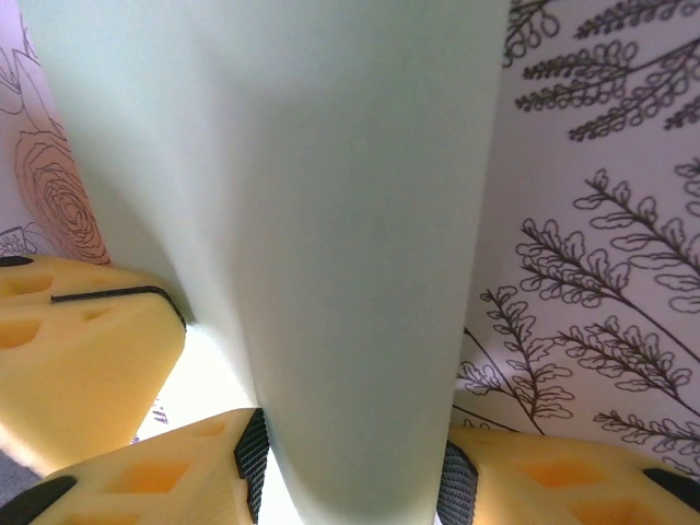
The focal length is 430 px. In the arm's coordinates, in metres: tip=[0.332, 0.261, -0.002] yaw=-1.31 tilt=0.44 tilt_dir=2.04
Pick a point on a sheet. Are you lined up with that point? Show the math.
Sheet: pixel (328, 219)
Spot straight below the gripper: (358, 424)
Offset right in the image ~ -0.003 m
Offset up in the image ~ 0.051 m
Image right, in the arm's axes = (cos(yaw), sin(yaw)) = (cos(-1.31), sin(-1.31)) = (0.258, -0.966)
Image up, in the arm's axes = (-sin(yaw), cos(yaw)) = (0.966, 0.258)
Move = offset right * image right + offset up * image up = -0.003 * (0.258, -0.966) + 0.051 * (0.966, 0.258) = (0.048, 0.016) m
Target = tip + move = (0.332, 0.261) + (0.048, 0.016) = (0.380, 0.277) m
Length of the move = sqrt(0.048**2 + 0.016**2) = 0.051 m
Lined up (within 0.02 m)? 0.051 >= 0.02, so no
